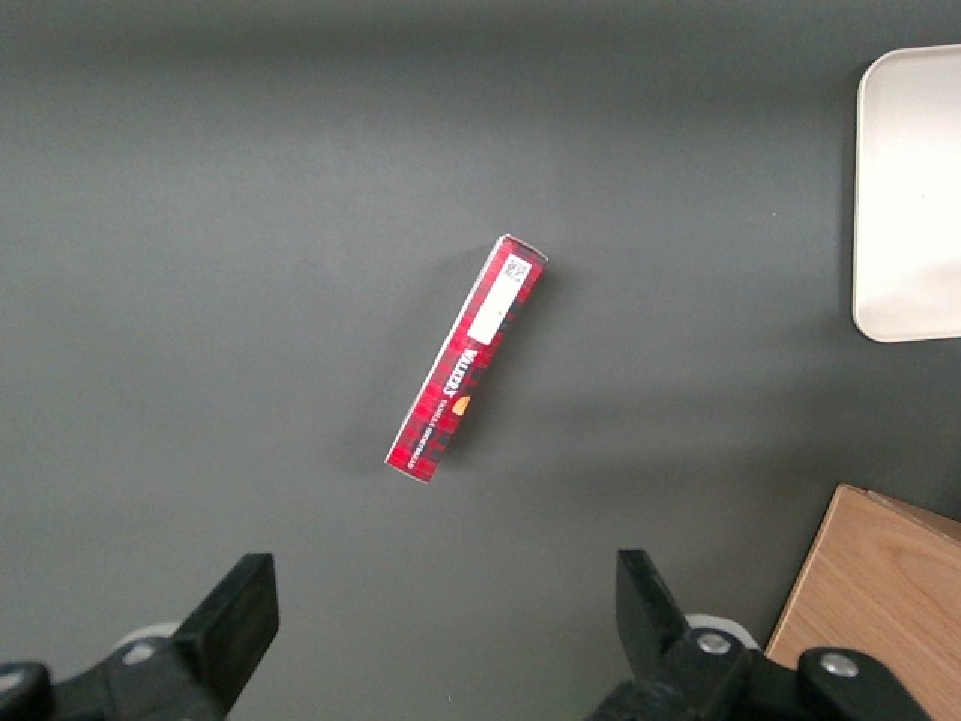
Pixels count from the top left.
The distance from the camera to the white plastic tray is 55.3 centimeters.
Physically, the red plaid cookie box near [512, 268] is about 21.6 centimeters in length.
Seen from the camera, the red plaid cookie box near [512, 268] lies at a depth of 45.7 centimeters.
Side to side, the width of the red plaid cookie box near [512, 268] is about 3.9 centimeters.
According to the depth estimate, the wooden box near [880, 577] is 50.9 centimeters from the camera.
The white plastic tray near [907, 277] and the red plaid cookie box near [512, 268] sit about 39.5 centimeters from each other.
